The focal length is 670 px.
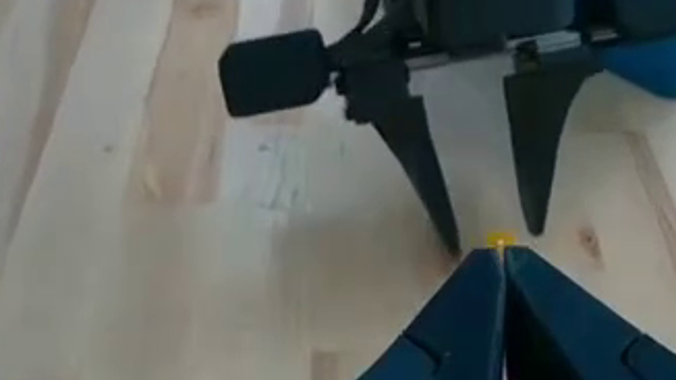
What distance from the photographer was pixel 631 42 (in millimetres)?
250

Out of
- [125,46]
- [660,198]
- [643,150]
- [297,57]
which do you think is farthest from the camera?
[125,46]

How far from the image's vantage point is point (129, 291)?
0.992 ft

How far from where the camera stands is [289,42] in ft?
0.820

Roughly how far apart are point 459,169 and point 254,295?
0.115m

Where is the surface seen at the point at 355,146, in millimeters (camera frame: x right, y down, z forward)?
(10, -22, 347)

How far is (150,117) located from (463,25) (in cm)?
20.8

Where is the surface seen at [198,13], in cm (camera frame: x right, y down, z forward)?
(-8.2, -10.6, 42.4)

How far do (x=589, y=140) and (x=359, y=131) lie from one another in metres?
0.120

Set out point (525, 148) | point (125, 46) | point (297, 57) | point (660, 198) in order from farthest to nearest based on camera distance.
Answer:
1. point (125, 46)
2. point (660, 198)
3. point (525, 148)
4. point (297, 57)

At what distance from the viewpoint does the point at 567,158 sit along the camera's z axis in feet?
1.089

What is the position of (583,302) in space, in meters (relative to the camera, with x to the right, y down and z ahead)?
(0.031, 0.014, 0.081)

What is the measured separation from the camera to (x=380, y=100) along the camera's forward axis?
10.16 inches

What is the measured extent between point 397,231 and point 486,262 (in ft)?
0.706

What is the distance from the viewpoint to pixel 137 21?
0.422 m

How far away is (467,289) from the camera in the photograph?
0.086 metres

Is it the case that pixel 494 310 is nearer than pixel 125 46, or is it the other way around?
pixel 494 310

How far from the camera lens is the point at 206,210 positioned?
327 mm

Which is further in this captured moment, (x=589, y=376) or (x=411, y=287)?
(x=411, y=287)

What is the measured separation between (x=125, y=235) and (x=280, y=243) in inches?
2.74

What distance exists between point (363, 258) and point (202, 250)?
7.2 cm

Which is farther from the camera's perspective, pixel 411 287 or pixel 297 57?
pixel 411 287

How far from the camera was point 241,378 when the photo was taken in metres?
0.274
